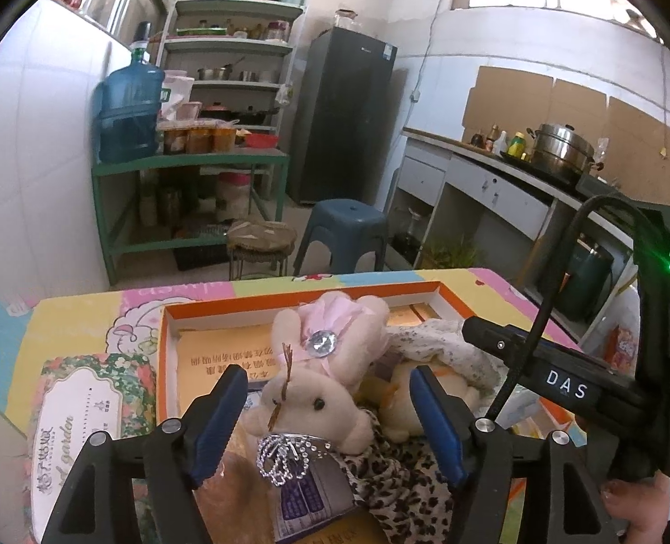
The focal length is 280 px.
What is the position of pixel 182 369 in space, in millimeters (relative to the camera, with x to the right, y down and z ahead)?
(-117, 72, 180)

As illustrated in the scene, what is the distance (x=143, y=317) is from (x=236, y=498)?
0.652 feet

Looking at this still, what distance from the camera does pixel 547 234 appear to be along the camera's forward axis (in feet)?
2.391

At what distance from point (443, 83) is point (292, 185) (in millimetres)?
1474

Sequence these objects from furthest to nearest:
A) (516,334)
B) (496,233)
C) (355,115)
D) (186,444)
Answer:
(355,115) > (496,233) > (516,334) > (186,444)

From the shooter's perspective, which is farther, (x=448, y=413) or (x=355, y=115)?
(x=355, y=115)

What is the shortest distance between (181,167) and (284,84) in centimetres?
94.1

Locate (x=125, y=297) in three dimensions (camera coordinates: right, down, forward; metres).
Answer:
(-0.221, 0.022, 0.233)

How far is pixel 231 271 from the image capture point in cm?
93.8

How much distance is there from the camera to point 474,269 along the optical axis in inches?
18.75

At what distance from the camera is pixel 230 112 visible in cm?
182.0

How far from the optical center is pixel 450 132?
1.618 m

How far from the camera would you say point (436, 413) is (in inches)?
3.26

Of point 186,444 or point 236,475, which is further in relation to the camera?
point 236,475

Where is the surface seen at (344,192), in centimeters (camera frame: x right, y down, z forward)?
(8.2, -67.4, 229.3)

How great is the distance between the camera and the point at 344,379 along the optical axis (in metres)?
0.118

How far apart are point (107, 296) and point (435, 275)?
0.445 meters

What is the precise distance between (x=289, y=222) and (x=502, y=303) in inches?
64.92

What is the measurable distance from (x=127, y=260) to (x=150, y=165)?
1.997ft

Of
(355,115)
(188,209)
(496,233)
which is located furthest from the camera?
(355,115)

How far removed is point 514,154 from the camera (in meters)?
1.153

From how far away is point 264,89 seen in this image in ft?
5.912

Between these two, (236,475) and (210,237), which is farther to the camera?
(210,237)
